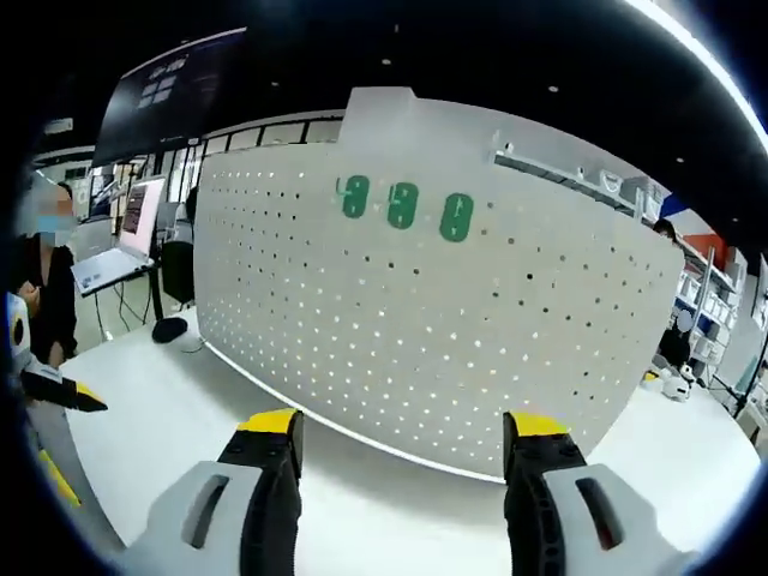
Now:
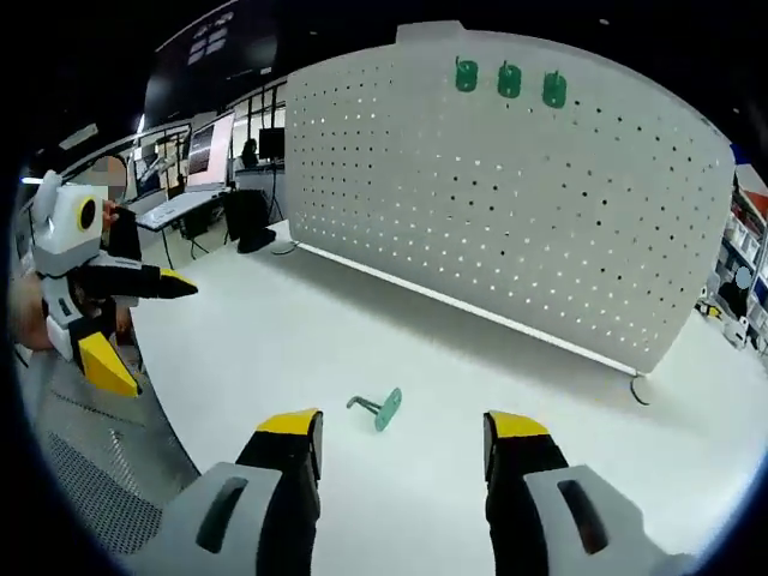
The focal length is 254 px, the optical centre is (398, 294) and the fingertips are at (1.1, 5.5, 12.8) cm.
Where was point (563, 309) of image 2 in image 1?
[476, 439]
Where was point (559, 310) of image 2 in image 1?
[472, 440]
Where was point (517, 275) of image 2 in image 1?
[426, 408]
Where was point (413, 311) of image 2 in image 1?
[315, 443]
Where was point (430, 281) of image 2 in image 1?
[333, 409]
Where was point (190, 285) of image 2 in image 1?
[100, 402]
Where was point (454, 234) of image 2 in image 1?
[357, 364]
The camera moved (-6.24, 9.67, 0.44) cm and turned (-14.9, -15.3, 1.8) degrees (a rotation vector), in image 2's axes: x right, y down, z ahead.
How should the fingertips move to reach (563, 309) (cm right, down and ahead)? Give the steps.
In image 1: (476, 439)
Lens distortion: too large to triangulate
Depth ≈ 27.7 cm
Right of the camera ≈ 21.1 cm
Down from the camera ≈ 1.8 cm
Offset = (right, down, depth) - fingertips = (21.1, 1.8, 27.7) - (1.1, 5.5, 12.8) = (20.0, -3.7, 14.9) cm
Between the fingers? no
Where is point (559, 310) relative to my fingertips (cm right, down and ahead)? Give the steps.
In image 1: (472, 440)
Lens distortion: too large to triangulate
Depth ≈ 28.1 cm
Right of the camera ≈ 20.8 cm
Down from the camera ≈ 2.0 cm
Offset = (right, down, depth) - fingertips = (20.8, 2.0, 28.1) - (1.1, 5.5, 12.8) = (19.7, -3.5, 15.3) cm
Between the fingers? no
